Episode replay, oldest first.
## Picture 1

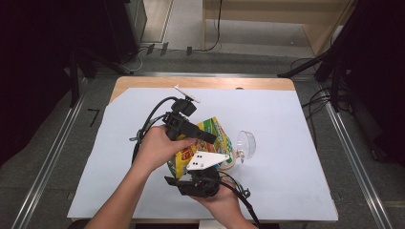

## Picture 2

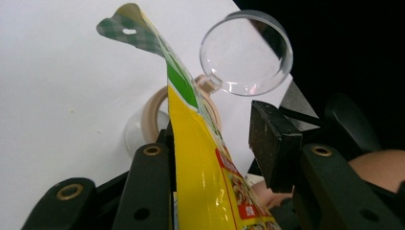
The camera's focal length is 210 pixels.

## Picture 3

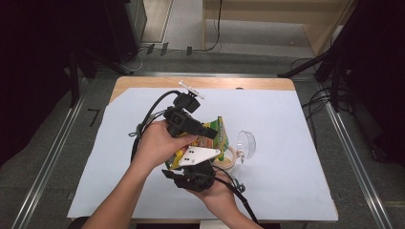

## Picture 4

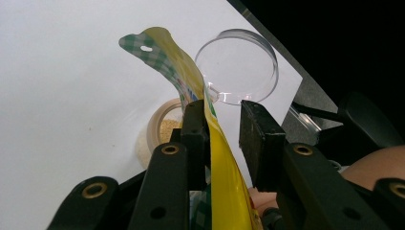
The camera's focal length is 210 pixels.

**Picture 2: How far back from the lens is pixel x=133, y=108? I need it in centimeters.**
approx. 26.6 cm

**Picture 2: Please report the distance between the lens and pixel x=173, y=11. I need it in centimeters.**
approx. 33.9 cm

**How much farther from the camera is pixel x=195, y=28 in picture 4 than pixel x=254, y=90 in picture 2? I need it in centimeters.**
18.3 cm

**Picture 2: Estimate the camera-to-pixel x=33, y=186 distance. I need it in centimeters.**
approx. 19.6 cm

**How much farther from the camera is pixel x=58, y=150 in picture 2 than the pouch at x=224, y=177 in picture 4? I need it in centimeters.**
13.4 cm

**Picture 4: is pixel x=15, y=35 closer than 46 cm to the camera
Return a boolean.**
true

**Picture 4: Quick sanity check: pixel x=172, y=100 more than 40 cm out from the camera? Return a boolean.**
false

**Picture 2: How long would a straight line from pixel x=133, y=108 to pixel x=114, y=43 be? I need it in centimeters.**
approx. 9.1 cm

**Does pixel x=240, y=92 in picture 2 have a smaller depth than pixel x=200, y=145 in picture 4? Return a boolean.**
false

